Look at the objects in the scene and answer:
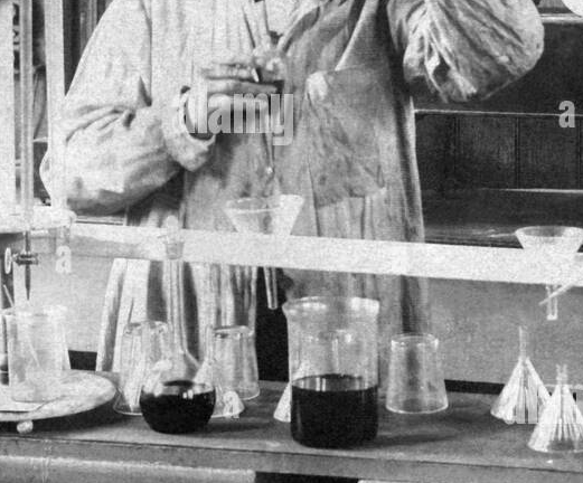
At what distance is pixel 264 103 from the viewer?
3264mm

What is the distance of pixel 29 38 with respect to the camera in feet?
8.23

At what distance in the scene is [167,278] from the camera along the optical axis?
327cm

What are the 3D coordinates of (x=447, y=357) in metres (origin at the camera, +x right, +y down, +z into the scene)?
(0.26, 0.19, 3.48)

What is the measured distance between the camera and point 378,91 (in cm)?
322

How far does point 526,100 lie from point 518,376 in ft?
3.48

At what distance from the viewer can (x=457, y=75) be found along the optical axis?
3.35 metres

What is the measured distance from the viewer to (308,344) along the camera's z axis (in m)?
2.57

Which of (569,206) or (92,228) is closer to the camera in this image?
(92,228)

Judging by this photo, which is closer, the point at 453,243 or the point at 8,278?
the point at 8,278

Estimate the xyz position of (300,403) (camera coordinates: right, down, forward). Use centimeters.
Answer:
(1, 20, 251)

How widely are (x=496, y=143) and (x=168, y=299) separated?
3.23 feet

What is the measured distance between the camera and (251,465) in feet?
8.12

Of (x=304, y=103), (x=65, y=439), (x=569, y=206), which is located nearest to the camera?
(x=65, y=439)

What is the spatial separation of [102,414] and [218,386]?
0.50ft

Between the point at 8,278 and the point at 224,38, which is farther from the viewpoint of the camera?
the point at 224,38

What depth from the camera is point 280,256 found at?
9.30 feet

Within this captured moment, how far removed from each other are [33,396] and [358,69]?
85cm

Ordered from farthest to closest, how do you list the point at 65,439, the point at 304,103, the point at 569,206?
the point at 569,206
the point at 304,103
the point at 65,439

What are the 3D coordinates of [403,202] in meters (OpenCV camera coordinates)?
(0.18, -0.06, 3.27)

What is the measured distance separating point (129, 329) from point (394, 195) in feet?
2.29

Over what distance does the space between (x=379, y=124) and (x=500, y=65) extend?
30 centimetres

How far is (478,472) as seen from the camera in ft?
7.97
